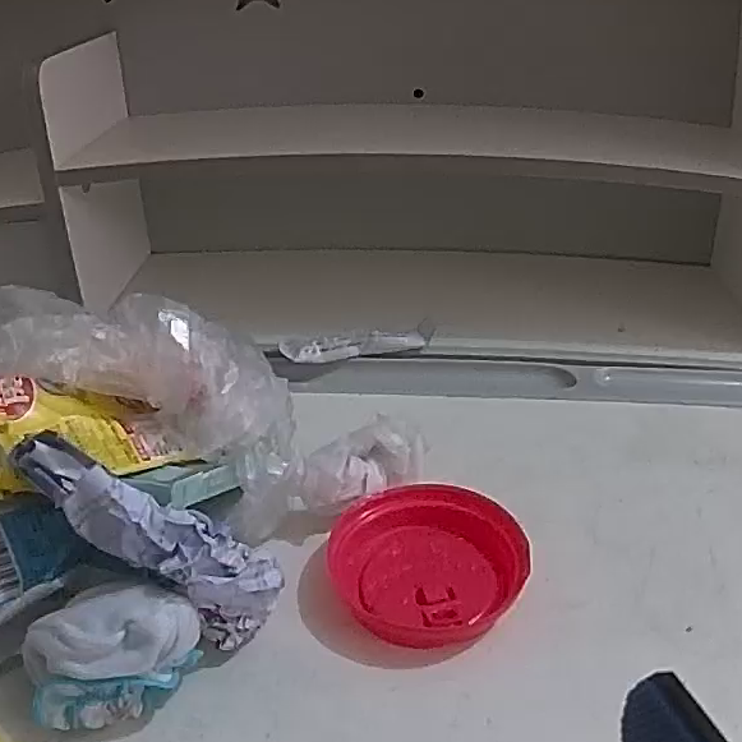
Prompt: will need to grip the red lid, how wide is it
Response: From the image, the width of the red lid is estimated at 89 millimetres.

